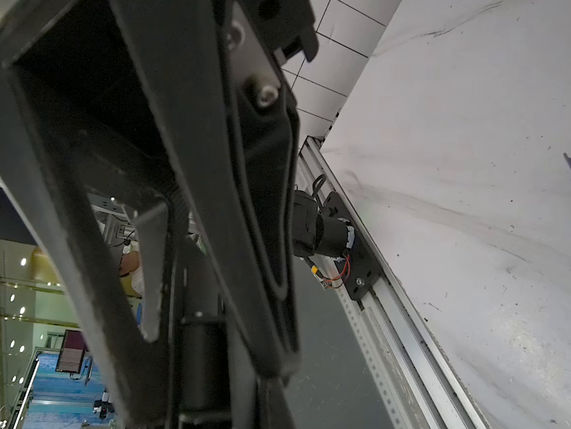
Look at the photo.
1. Find the distance between the surface at <329, 210> and the camera. Use mm. Answer in JSON.
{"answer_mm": 628}
2. i need the depth for the surface at <424, 330>
Use mm. Answer in JSON.
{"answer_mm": 419}
3. Looking at this photo, would you say the surface at <371, 168> is nearer to the camera than the surface at <459, 389>? Answer in JSON.
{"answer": false}
